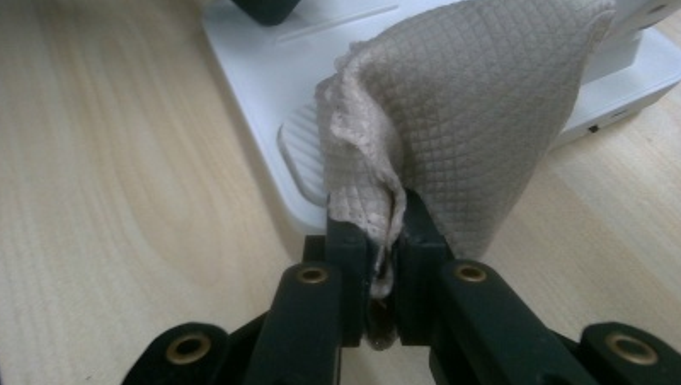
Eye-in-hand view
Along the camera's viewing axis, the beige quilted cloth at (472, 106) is 8.3 cm out.
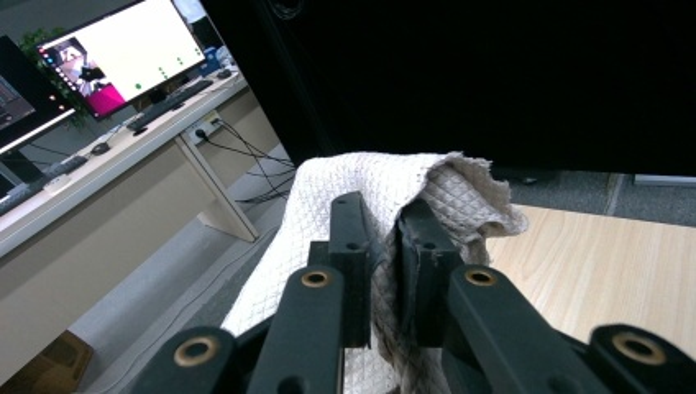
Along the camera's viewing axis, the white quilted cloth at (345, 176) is 12.3 cm out.
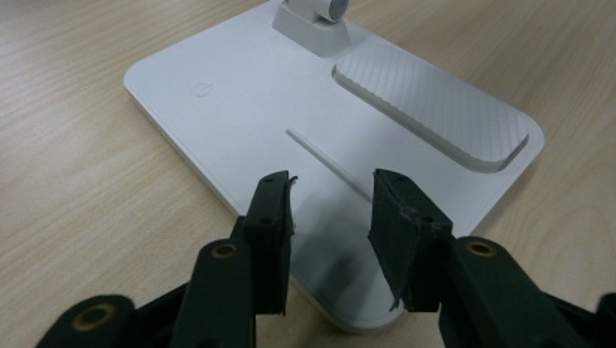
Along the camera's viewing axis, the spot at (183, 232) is 12.5 cm out.
